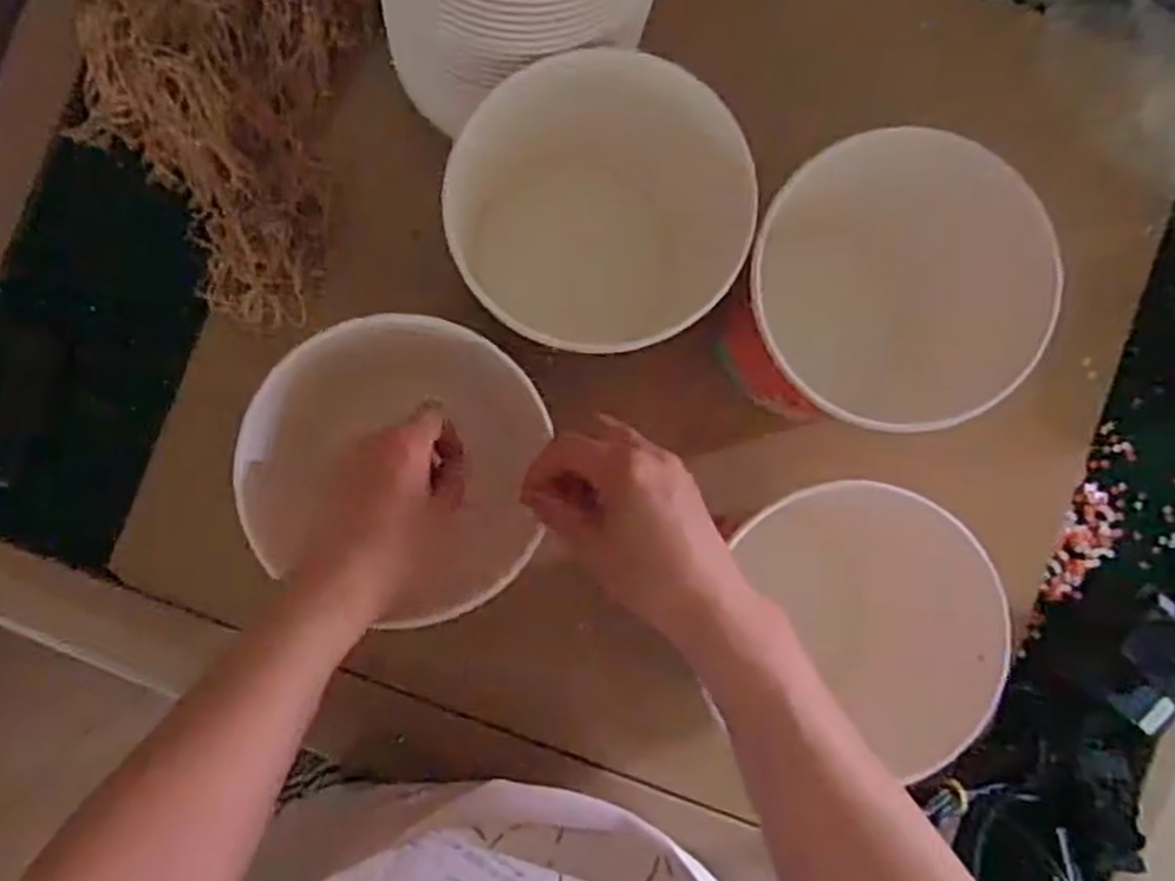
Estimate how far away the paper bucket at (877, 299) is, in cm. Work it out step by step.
Endpoints: (747, 280), (1065, 280)
Real size ≈ 18.9 cm
Apparent size = 1065 - 747 = 318 px
Focal length ≈ 860 px
Depth = focal length × real size / apparent size = 860 × 18.9 / 318 = 51.1 cm
